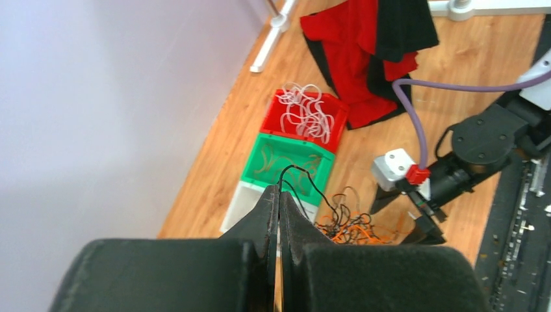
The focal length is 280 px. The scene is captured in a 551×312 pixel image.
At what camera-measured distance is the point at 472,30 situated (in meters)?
0.625

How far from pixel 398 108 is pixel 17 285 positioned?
849mm

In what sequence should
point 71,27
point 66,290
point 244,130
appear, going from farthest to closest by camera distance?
point 244,130 > point 71,27 > point 66,290

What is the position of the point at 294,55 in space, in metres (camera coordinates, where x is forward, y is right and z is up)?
(0.812, 0.041, 0.299)

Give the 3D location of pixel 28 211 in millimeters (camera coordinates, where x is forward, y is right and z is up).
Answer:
(515, -468, -98)

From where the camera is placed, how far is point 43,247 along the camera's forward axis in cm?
55.2

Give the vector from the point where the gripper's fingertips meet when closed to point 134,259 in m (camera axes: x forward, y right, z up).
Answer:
(-0.116, -0.017, 0.007)

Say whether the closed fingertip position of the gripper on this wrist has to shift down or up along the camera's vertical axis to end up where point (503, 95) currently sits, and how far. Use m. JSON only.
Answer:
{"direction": "up", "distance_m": 0.098}

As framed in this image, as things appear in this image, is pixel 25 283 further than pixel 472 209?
Yes

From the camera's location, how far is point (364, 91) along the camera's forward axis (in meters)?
0.653

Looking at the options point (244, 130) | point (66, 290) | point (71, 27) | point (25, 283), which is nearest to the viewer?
point (66, 290)

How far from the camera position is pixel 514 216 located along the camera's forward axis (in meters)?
0.479

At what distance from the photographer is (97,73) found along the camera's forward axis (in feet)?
1.806

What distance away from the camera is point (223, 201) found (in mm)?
730

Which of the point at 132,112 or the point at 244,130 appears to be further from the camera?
the point at 244,130

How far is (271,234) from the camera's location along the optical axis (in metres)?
0.085

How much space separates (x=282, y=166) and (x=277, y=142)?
0.241 ft

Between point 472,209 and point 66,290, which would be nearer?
point 66,290

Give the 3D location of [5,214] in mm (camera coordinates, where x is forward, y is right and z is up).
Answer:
(489, -484, -98)

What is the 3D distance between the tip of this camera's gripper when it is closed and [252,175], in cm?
50.3

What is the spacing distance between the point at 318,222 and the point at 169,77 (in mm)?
495

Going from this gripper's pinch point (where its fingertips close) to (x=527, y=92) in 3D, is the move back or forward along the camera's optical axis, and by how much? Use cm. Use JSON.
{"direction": "forward", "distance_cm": 17.1}

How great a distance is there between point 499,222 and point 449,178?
220 mm

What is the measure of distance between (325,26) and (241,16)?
0.827 ft

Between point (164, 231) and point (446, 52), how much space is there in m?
0.839

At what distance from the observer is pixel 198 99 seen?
774 mm

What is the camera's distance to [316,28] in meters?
0.778
